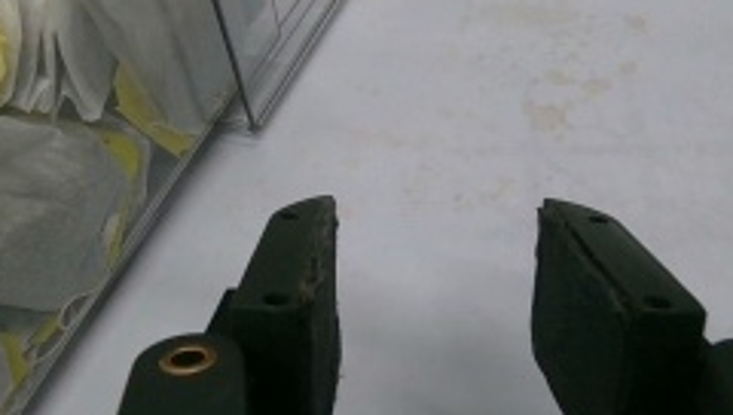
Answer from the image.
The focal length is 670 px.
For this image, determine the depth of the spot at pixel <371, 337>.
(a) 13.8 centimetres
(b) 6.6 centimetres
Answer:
a
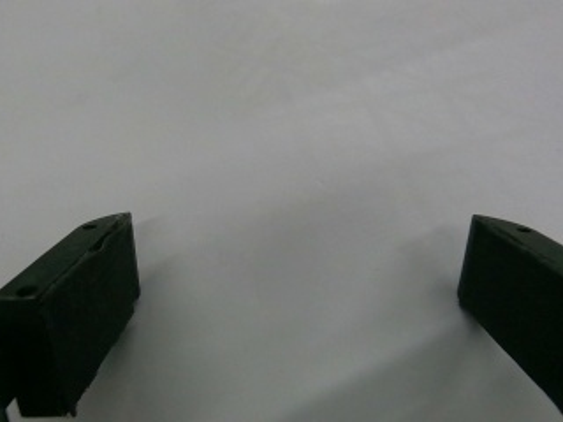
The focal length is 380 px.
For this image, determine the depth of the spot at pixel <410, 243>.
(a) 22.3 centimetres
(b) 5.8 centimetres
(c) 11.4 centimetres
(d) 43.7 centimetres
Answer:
c
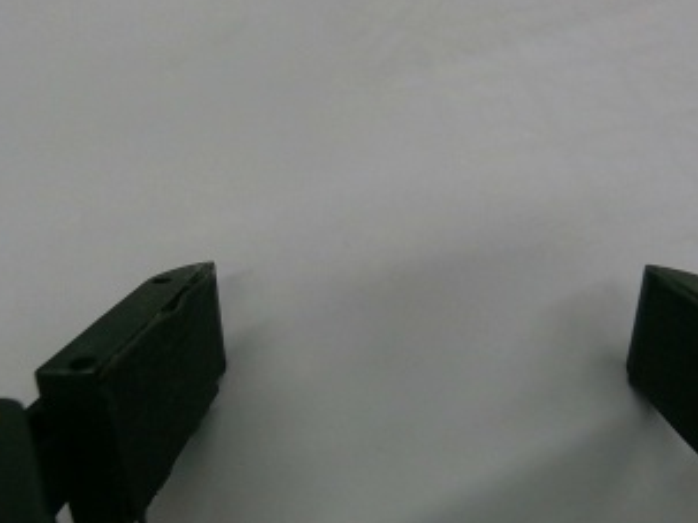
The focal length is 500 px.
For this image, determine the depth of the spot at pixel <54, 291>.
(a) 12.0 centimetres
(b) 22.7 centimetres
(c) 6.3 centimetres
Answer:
a
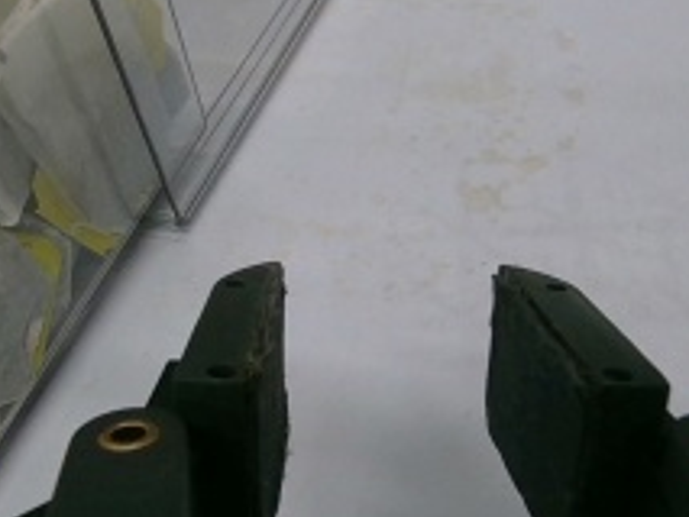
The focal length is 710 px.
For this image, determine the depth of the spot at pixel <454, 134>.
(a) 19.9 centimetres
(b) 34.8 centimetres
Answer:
a
